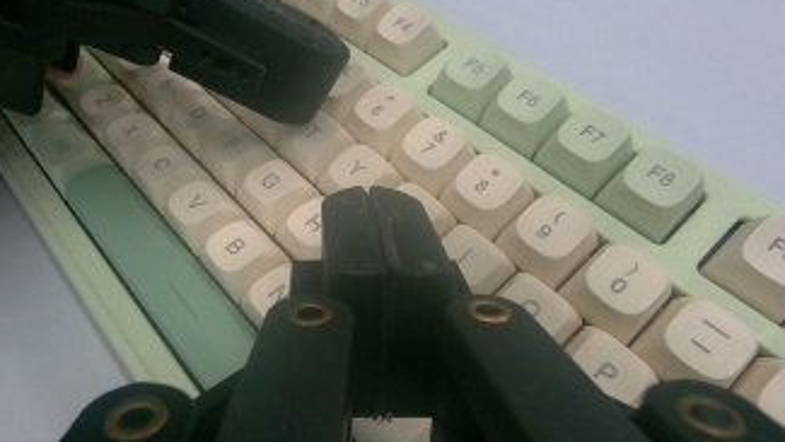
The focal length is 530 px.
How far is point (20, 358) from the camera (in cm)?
15.5
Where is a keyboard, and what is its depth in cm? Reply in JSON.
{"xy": [670, 274], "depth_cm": 12.1}
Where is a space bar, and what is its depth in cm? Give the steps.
Location: (208, 332)
Opposite edges: (133, 291), (186, 249)
Size in pixels = √((186 − 133)² + (291 − 249)²) = 68 px
Actual size ≈ 1.7 cm
Distance from the camera = focal length × actual size / size in pixels = 530 × 1.7 / 68 = 13.2 cm
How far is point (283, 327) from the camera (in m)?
0.069
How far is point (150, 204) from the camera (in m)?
0.152
